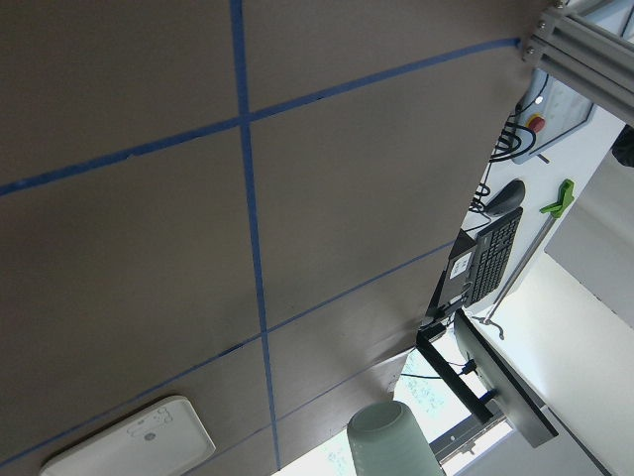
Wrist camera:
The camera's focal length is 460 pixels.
### Compare the depth of the surface at (614,98) and the surface at (283,33); which is closer to the camera?
The surface at (283,33) is closer.

### closer to camera: the surface at (266,295) or the surface at (91,279)?
It looks like the surface at (91,279) is nearer.

### If I'm looking through this camera, how far away is the surface at (319,63)?
Depth: 42.2 cm.

### How far away does the surface at (82,140) sit from the point where this was shot?
Somewhere near 35.5 cm.

### In the actual world, the surface at (91,279) is how far from the surface at (126,250)?
roughly 4.5 cm

### How far away does the surface at (126,250) sit from the point where this was shot?
About 45.4 cm.

### how far is the surface at (319,63) from the surface at (82,140) in real life
That's roughly 21.2 cm.

